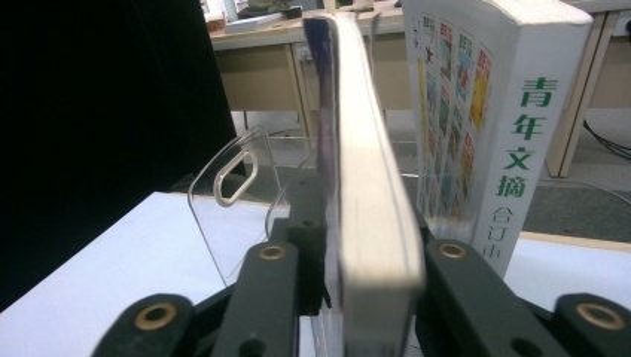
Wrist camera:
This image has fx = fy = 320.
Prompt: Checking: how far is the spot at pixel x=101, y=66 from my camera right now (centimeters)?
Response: About 122.6 cm.

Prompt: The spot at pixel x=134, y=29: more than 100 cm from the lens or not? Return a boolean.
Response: True

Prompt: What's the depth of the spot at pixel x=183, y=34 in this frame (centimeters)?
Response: About 127.9 cm.

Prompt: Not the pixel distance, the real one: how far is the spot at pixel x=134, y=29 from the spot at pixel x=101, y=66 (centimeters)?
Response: About 19.4 cm.

